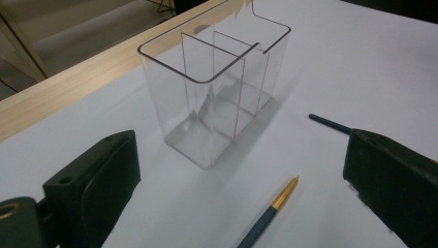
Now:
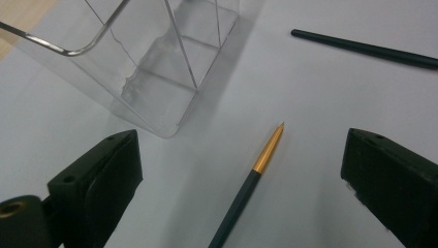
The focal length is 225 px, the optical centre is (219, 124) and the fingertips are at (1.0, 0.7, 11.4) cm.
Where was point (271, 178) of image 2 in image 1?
[285, 217]
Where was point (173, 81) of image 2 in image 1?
[217, 129]
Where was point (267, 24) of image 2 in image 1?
[291, 107]
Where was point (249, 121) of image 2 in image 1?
[271, 170]
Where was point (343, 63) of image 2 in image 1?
[347, 143]
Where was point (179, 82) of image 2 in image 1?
[221, 131]
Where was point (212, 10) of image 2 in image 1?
[253, 91]
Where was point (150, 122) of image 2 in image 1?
[193, 154]
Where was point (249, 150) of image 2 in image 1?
[268, 191]
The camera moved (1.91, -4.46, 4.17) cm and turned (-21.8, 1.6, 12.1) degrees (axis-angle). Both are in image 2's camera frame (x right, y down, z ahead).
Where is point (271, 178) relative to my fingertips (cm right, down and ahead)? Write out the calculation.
In image 1: (285, 217)
Lens distortion: small
Corrected for the turn = (285, 217) rotated by (21.8, -1.6, -12.1) degrees = (282, 113)
Parallax in y = 113 - 178 = -65 px
Pixels from centre = 113 - 124 = -11 px
Depth = (focal length · move down - pixels from centre · move ahead) / parallax = (225 · (-4.46) - (-11) · 4.17) / (-65) = (-1003.5 - (-45.87)) / (-65) = -957.63 / (-65) = 14.7 cm
Right of the camera = (x - centre x) · depth / focal length = (271 - 219) · 14.7 / 225 = 3.4 cm
Down from the camera = (y - centre y) · depth / focal length = (178 - 124) · 14.7 / 225 = 3.5 cm
Offset = (right, down, depth) - fingertips = (3.4, 3.5, 14.7) - (1.0, 0.7, 11.4) = (2.4, 2.8, 3.3) cm
Between the fingers? no
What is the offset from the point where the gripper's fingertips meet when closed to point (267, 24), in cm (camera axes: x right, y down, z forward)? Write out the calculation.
In image 1: (291, 107)
Lens distortion: small
Corrected for the turn = (291, 107) rotated by (21.8, -1.6, -12.1) degrees = (277, -2)
Parallax in y = -2 - 24 = -26 px
Pixels from centre = -2 - 124 = -126 px
Depth = (focal length · move down - pixels from centre · move ahead) / parallax = (225 · (-4.46) - (-126) · 4.17) / (-26) = (-1003.5 - (-525.42)) / (-26) = -478.08 / (-26) = 18.4 cm
Right of the camera = (x - centre x) · depth / focal length = (267 - 219) · 18.4 / 225 = 3.9 cm
Down from the camera = (y - centre y) · depth / focal length = (24 - 124) · 18.4 / 225 = -8.2 cm
Offset = (right, down, depth) - fingertips = (3.9, -8.2, 18.4) - (1.0, 0.7, 11.4) = (2.9, -8.9, 7.0) cm
Between the fingers? no
